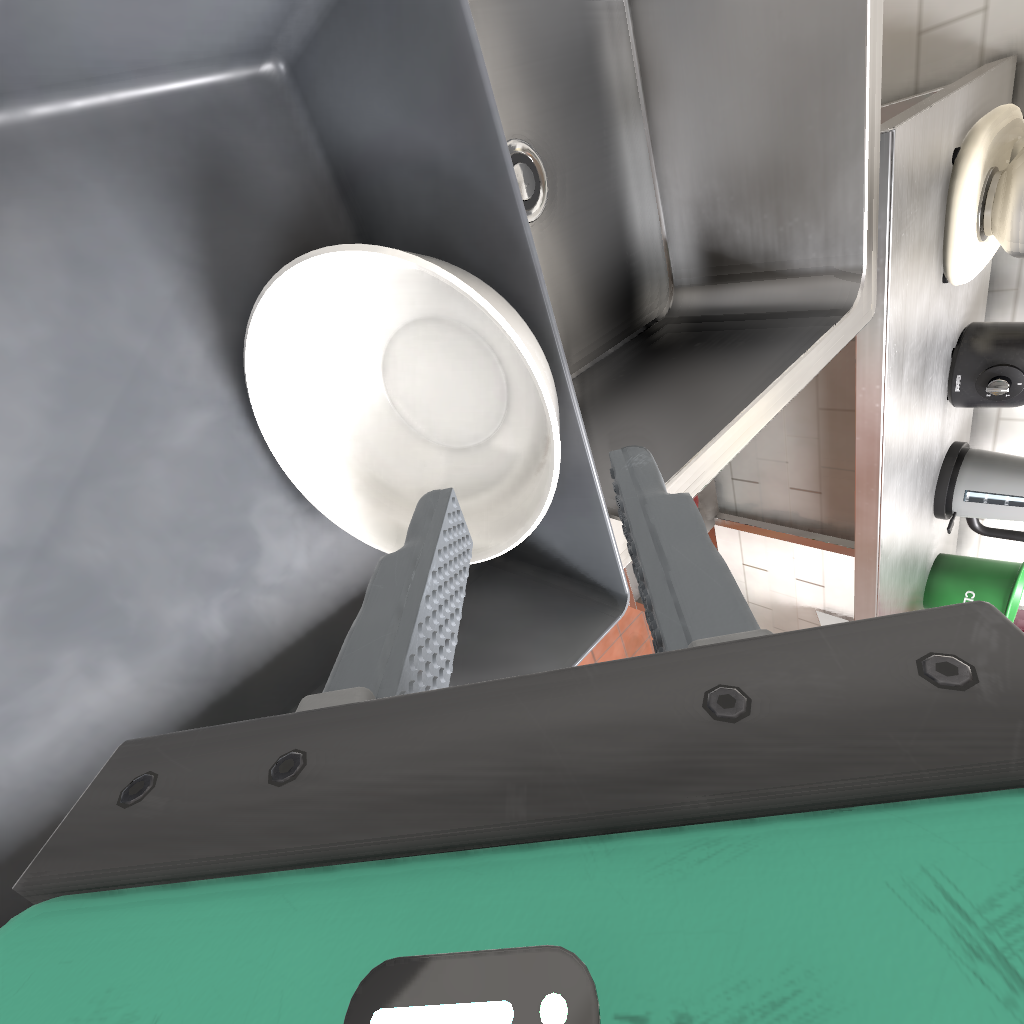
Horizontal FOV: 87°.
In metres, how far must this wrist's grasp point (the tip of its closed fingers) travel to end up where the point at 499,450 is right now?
0.128

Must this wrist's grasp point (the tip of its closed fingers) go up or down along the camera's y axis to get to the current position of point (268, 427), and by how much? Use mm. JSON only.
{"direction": "up", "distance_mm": 37}

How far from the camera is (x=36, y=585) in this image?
0.220m

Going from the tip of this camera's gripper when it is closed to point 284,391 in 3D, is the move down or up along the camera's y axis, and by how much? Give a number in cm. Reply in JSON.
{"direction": "up", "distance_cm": 5.4}

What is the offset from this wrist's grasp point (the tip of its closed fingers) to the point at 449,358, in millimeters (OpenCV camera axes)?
(-37, -70, 109)

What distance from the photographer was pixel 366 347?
0.268 meters

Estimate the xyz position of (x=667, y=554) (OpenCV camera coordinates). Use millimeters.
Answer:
(28, 8, 99)

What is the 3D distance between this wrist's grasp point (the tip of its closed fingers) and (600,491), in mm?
130

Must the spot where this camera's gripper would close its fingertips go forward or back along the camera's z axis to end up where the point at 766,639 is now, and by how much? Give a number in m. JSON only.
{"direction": "back", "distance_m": 0.091}

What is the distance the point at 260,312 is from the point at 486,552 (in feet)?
0.457

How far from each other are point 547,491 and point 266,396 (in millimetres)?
139

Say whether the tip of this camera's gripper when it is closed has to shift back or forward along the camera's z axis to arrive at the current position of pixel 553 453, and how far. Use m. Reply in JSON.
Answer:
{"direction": "forward", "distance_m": 0.059}

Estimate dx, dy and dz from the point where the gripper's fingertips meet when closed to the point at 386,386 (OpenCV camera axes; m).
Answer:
(-0.073, -0.062, 0.130)

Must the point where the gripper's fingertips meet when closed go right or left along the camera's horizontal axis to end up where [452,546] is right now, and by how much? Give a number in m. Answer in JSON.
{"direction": "left", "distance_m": 0.022}

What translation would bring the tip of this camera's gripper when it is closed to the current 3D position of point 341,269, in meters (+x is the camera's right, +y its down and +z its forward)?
(-0.075, -0.093, 0.064)

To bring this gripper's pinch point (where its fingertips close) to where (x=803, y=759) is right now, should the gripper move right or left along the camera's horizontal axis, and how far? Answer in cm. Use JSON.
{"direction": "right", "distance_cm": 1.9}

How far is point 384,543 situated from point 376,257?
0.139m

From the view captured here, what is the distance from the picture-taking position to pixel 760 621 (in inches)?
88.60

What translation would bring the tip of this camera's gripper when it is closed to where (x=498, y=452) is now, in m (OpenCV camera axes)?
(-0.014, -0.027, 0.125)

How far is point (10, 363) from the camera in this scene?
20.2 cm
